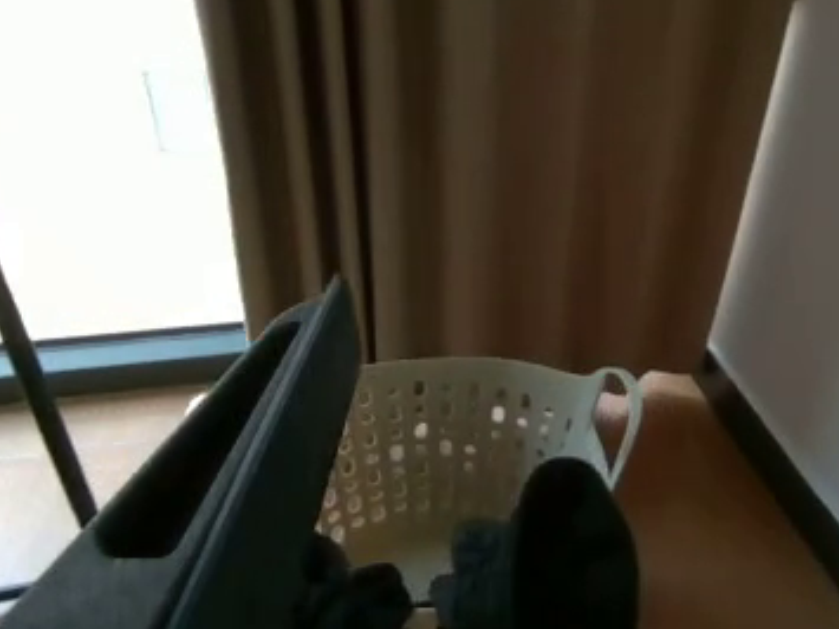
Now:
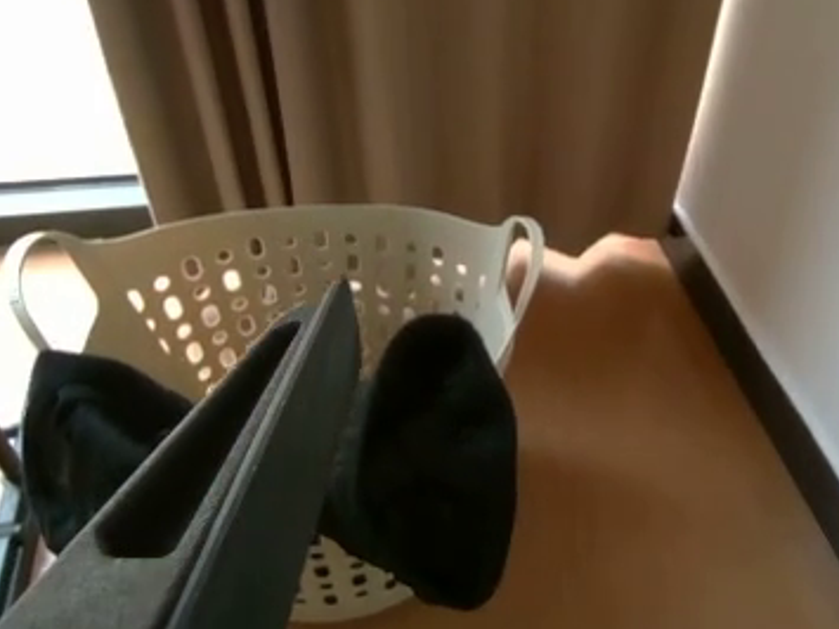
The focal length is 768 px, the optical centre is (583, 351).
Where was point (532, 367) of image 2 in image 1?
hidden
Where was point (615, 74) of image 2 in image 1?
[662, 234]
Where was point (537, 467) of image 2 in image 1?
hidden
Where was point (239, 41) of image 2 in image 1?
[352, 216]
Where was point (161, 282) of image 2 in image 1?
hidden
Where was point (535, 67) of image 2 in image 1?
[596, 230]
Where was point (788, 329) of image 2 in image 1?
[828, 457]
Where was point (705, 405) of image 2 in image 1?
[751, 527]
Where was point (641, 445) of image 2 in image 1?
[698, 567]
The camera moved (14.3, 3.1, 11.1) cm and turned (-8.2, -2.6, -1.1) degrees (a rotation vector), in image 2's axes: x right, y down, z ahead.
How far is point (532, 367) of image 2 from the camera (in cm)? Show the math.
In image 1: hidden, so can't triangulate
Depth by eye ~ 118.1 cm
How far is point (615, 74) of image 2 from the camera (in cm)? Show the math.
In image 1: (662, 234)
Lens distortion: small
Without the rotation = (662, 234) rotated by (8.2, 2.6, 1.1) degrees = (704, 119)
Disparity in x = 704 - 615 = 89 px
Pixels from centre = 704 - 583 = 121 px
Depth = (focal length * move right - pixels from centre * move ahead) / disparity = (768 * 14.3 - 121 * 11.1) / 89 = (10982.4 - 1343.1) / 89 = 9639.3 / 89 = 108.3 cm
